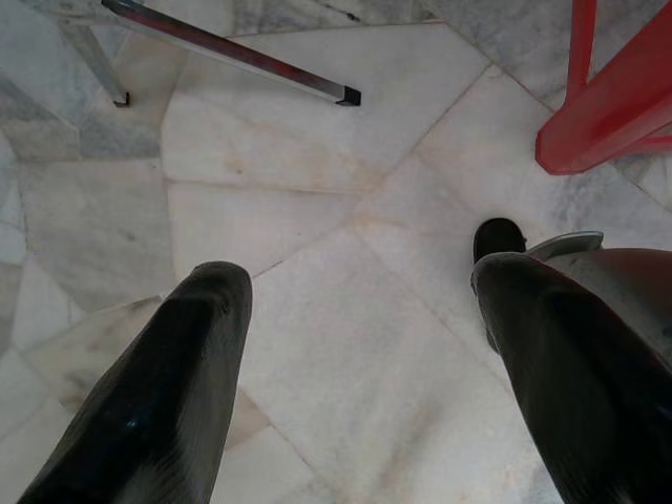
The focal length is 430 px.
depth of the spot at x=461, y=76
622 millimeters
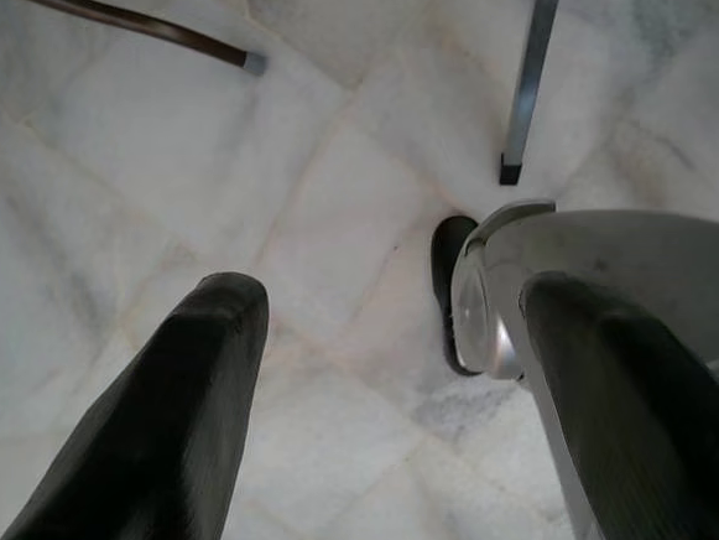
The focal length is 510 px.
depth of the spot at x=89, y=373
688 millimeters
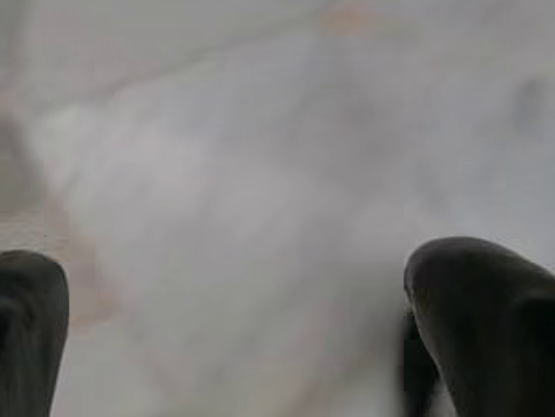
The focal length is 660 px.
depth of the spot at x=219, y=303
638 millimeters
